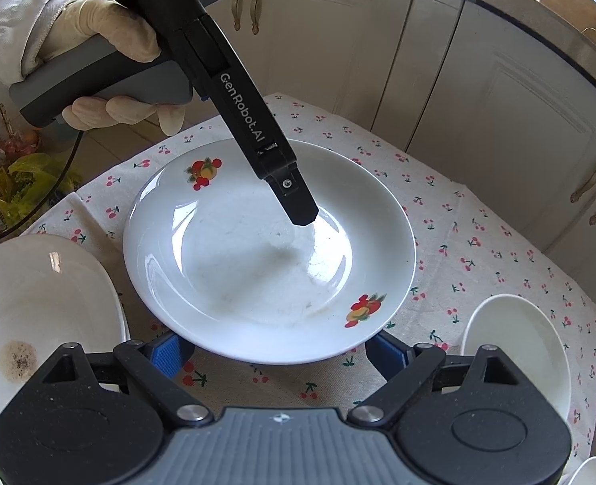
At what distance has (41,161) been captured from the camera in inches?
30.28

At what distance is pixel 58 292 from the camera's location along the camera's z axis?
0.152 m

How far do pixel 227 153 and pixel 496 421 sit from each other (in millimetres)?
194

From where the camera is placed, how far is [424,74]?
0.458 meters

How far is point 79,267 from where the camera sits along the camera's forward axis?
0.148 m

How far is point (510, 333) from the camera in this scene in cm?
16.2

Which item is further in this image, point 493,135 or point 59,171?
point 59,171

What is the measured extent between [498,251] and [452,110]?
0.339 m

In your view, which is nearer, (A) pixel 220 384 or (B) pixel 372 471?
(B) pixel 372 471

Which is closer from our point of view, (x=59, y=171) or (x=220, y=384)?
(x=220, y=384)

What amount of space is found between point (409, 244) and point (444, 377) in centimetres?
9.3

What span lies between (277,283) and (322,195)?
0.078 m

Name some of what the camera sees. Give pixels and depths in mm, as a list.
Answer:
- stained plate (31,304): 142 mm

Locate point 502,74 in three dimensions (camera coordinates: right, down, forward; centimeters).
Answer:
(35.6, -29.3, 36.3)

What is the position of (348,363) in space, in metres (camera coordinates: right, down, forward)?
(0.032, 0.075, 0.173)

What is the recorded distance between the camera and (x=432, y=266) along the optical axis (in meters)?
0.233

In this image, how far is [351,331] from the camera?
0.130 meters

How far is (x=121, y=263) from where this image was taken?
0.191 meters
